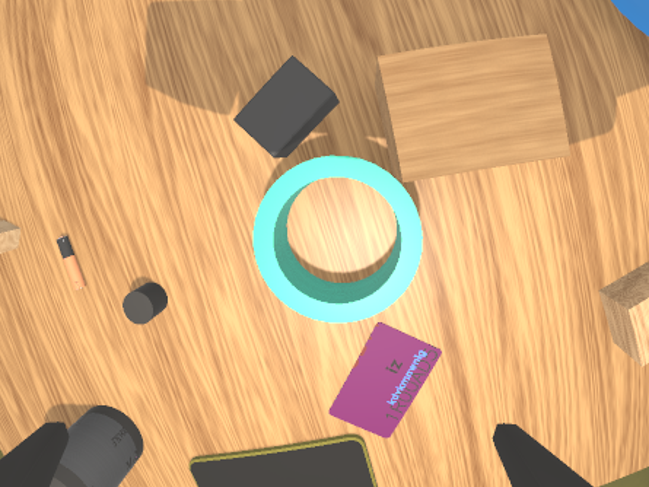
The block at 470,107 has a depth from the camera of 21.2 centimeters.
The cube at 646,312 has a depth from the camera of 26.5 centimeters.
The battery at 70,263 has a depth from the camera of 33.8 centimeters.
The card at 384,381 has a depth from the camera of 34.0 centimeters.
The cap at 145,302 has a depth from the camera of 31.8 centimeters.
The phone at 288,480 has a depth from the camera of 35.6 centimeters.
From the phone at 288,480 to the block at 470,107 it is 31.4 centimeters.
